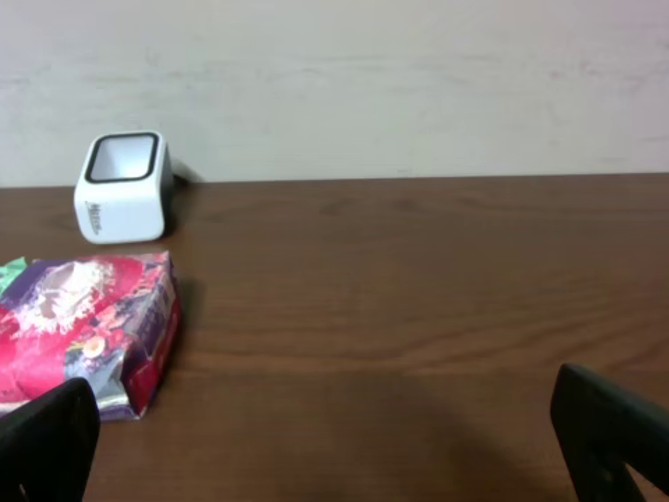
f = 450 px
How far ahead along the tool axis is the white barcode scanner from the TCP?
Approximately 37.8 centimeters.

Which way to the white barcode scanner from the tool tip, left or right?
Left, that's it.

